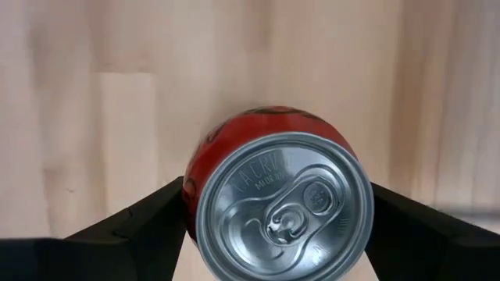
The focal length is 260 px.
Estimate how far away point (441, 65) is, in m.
0.220
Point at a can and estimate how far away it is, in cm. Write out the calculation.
Pixel: (278, 195)
Opposite edges: (183, 193), (372, 193)
Span in the image = 372 - 183 = 189 px
Real span ≈ 6.2 cm
Depth = focal length · real span / span in the image = 260 · 6.2 / 189 = 8.5 cm
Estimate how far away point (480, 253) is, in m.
0.051
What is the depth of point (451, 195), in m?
0.239
